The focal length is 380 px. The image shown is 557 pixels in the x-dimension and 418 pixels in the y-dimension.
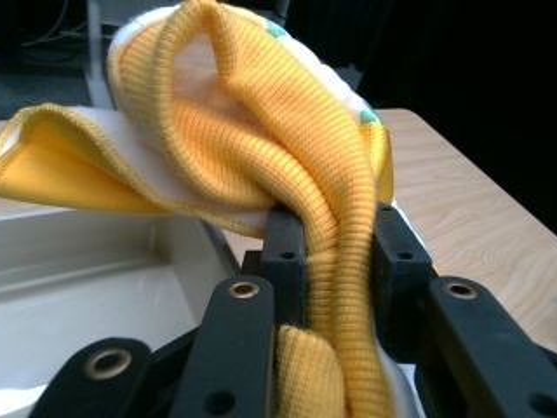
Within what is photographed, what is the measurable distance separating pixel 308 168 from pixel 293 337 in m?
0.042

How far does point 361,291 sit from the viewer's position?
3.38 inches

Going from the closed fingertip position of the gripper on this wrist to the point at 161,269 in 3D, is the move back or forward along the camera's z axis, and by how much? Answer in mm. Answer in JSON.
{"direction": "forward", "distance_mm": 190}

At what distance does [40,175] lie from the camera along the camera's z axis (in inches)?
4.35

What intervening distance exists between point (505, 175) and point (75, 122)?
1.120m

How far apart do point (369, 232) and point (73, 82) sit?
1.726 m

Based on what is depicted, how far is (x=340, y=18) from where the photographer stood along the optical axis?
75.47 inches

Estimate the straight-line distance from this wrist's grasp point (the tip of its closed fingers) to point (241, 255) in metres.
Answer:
0.235

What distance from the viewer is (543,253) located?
48.3 centimetres

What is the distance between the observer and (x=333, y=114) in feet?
0.312

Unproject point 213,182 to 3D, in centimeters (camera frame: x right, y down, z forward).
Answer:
(-1.7, -0.7, 9.9)

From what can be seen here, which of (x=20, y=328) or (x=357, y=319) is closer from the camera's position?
(x=357, y=319)

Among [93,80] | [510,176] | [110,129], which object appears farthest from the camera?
[93,80]

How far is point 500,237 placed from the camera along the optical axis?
1.570 feet

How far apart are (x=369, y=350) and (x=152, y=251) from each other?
10.16 inches

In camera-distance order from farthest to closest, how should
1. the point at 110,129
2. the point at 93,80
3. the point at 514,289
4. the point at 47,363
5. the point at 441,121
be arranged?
the point at 93,80, the point at 441,121, the point at 514,289, the point at 47,363, the point at 110,129

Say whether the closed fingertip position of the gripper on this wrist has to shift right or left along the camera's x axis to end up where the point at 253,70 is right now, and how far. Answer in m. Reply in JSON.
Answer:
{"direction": "left", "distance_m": 0.020}

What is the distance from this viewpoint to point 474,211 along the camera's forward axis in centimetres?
50.4

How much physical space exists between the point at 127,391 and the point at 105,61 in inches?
66.12

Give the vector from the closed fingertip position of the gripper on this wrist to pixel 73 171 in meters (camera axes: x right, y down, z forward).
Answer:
(-0.076, -0.019, 0.003)

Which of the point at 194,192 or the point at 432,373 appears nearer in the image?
the point at 432,373

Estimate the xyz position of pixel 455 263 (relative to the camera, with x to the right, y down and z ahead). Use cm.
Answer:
(19.8, 6.2, 41.5)

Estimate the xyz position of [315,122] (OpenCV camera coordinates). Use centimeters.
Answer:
(0.9, -2.2, 9.4)

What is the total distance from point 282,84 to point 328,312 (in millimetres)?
57

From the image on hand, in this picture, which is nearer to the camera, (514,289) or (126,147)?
(126,147)

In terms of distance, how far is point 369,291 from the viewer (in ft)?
0.284

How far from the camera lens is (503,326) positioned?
2.35 inches
